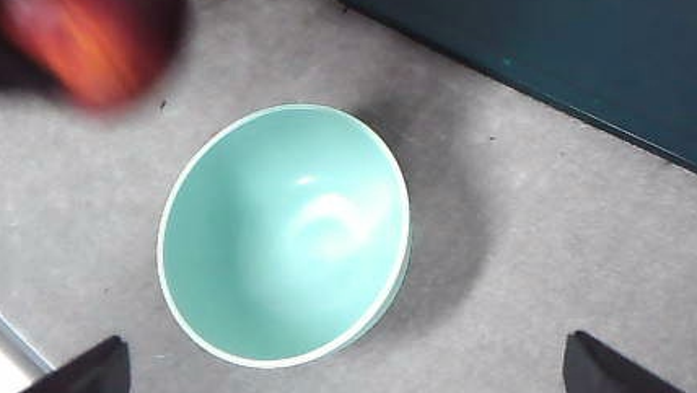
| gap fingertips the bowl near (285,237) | 26 centimetres |
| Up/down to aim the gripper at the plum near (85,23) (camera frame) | up |
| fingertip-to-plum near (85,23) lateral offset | left by 6 centimetres |
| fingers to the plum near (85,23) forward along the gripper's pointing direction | 5 centimetres |
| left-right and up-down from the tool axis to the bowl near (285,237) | left by 3 centimetres; down by 9 centimetres |
